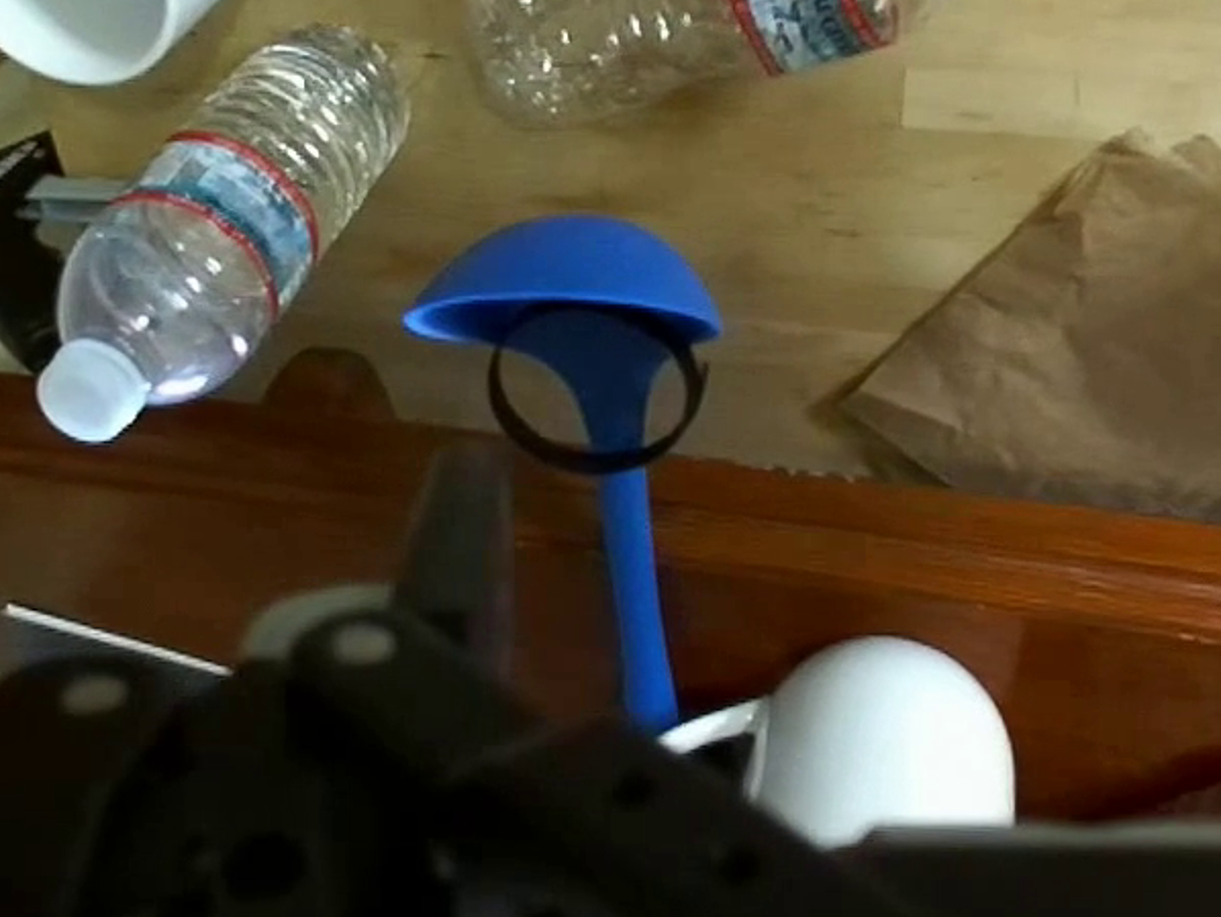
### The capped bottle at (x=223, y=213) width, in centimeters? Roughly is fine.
My estimate is 6cm.

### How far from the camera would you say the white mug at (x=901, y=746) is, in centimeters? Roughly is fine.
I'd say 43cm.

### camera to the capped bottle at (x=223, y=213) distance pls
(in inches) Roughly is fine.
The depth is 18in.

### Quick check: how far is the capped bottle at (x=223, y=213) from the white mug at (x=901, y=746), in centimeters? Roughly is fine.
26cm

